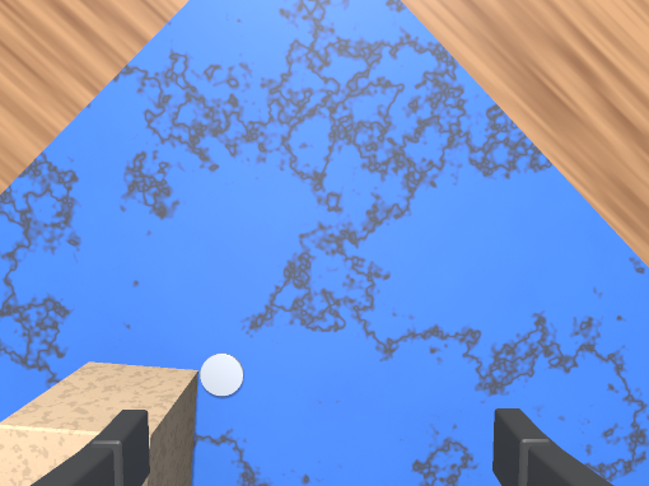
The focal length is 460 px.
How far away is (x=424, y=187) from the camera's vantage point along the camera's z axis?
0.682 ft

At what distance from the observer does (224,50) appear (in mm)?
202

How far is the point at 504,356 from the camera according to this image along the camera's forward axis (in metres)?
0.215

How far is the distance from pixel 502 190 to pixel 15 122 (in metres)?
0.219

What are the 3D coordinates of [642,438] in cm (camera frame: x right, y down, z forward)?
(15.1, 9.3, 21.9)

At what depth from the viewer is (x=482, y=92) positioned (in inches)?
8.06

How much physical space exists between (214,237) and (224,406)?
3.12 inches

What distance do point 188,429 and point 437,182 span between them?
0.156 m

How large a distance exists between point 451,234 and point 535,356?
7.0cm

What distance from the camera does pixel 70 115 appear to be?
20.4 centimetres

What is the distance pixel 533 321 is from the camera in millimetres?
214

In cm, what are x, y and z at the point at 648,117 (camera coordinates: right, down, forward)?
(14.6, -5.7, 20.7)

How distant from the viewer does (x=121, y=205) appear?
0.207 metres

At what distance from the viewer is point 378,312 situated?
0.213m
